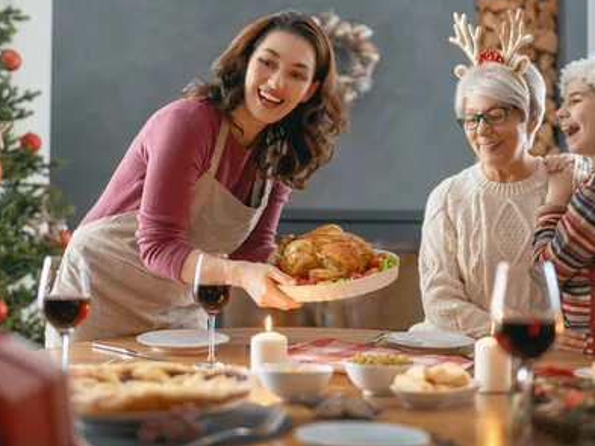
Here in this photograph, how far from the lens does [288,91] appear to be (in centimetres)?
240

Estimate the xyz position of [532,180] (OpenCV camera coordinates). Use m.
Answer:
(0.67, -0.12, 2.76)

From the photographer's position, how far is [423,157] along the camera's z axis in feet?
15.8

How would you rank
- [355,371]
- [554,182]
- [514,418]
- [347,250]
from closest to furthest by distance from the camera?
1. [514,418]
2. [355,371]
3. [347,250]
4. [554,182]

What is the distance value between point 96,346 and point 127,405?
86cm

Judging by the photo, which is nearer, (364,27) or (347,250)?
(347,250)

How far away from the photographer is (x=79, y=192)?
4.69m

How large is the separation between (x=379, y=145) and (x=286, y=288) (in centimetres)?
282

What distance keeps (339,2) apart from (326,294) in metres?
3.02

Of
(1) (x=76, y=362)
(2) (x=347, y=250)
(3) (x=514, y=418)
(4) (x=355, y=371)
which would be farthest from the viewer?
(2) (x=347, y=250)

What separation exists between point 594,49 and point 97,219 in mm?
3295

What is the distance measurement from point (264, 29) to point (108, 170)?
2.38m

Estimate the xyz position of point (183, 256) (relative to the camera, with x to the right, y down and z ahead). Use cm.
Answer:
(-26, 8, 216)

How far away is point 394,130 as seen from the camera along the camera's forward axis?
4.81 m

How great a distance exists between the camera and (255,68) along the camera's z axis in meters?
2.40

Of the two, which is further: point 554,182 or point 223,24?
point 223,24

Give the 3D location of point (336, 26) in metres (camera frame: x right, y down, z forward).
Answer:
(0.19, -0.97, 4.70)

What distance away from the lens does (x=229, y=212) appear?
8.11 feet

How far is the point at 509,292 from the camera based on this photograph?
125 centimetres

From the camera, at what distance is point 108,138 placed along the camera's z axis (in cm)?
469

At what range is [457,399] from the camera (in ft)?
4.72

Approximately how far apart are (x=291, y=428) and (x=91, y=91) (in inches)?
145

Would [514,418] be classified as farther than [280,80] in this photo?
No
